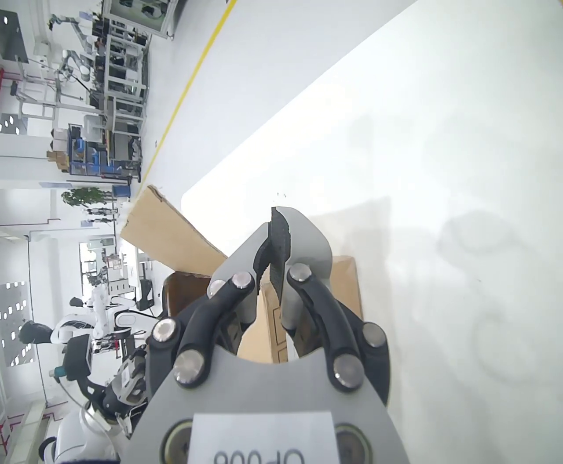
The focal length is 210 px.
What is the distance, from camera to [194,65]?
7.280ft

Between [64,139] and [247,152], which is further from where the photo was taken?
[64,139]

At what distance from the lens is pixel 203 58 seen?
2026mm

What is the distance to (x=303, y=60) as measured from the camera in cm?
109.0

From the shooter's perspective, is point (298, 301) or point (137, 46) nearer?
point (298, 301)

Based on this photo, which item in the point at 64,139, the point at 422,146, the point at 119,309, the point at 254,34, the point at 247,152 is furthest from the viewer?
the point at 64,139

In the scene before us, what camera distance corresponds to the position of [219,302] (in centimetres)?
7.7

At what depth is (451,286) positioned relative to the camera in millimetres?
203

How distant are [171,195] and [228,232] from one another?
2922mm

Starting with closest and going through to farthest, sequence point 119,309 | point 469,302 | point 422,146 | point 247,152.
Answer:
point 469,302
point 422,146
point 247,152
point 119,309

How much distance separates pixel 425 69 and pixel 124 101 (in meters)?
5.55

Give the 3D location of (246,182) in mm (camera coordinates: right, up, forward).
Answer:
(-58, 102, 492)

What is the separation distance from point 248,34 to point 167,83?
7.207 ft

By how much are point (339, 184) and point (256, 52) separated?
5.196 ft

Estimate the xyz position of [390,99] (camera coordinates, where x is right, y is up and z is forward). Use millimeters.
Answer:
(141, 150, 235)

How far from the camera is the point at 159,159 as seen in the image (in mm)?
3587

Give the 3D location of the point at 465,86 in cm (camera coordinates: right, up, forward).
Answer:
(18.5, 13.3, 18.0)

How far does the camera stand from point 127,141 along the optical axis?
4724 millimetres

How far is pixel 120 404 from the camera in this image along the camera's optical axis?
0.32 metres

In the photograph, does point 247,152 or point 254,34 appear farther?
point 254,34

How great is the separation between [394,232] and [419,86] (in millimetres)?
162

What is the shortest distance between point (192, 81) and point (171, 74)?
932 mm

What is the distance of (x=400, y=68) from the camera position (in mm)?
223
